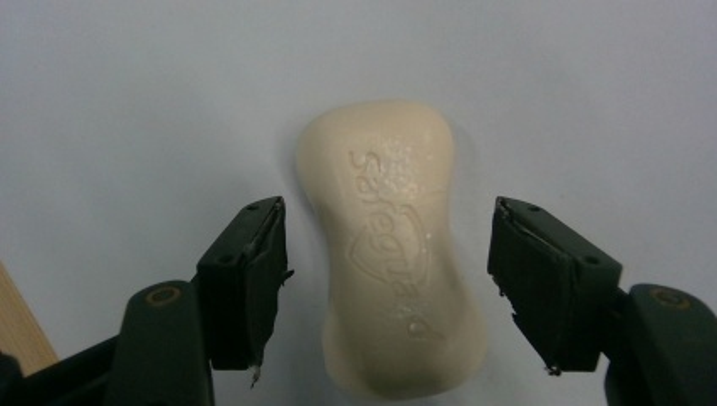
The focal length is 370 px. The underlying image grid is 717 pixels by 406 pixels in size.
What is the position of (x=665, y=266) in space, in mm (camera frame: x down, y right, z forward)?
(24, 117, 138)

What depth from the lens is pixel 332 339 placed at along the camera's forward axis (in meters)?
0.110

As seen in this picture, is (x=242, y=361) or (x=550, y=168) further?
(x=550, y=168)

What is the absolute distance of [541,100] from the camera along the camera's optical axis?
0.142 meters

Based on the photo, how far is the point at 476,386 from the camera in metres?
0.133

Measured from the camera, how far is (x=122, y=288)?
133 mm

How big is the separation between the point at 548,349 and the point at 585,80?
116 millimetres

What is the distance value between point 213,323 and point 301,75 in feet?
0.335

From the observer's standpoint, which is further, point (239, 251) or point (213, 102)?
point (213, 102)

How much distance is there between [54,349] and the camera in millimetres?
131

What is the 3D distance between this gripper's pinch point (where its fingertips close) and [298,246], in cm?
4.0

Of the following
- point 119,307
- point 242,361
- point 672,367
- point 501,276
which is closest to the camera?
point 672,367

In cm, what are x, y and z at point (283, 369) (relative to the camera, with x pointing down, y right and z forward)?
(6.0, -2.7, 13.3)

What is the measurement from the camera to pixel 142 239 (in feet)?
0.443

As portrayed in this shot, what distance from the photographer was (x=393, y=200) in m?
0.105

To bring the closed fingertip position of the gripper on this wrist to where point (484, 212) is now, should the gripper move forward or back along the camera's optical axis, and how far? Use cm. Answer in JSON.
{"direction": "forward", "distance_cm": 2.6}

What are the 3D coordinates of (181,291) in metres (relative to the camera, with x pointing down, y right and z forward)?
(0.016, -0.032, 0.066)

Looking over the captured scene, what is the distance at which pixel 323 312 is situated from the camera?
13.5 centimetres

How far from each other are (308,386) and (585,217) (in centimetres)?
12.1

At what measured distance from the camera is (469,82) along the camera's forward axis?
0.467ft

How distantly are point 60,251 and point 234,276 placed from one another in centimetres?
11.0

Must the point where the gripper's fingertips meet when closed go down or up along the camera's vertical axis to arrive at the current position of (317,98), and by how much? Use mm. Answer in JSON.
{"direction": "up", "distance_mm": 46}

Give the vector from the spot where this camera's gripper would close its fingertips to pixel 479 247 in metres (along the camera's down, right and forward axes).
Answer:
(0.010, 0.037, 0.025)

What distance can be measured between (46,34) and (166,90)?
51 millimetres

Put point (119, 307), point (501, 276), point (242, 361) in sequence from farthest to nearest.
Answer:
point (119, 307) > point (501, 276) > point (242, 361)

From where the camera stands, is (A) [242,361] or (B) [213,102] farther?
(B) [213,102]

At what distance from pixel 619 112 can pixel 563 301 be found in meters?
0.111
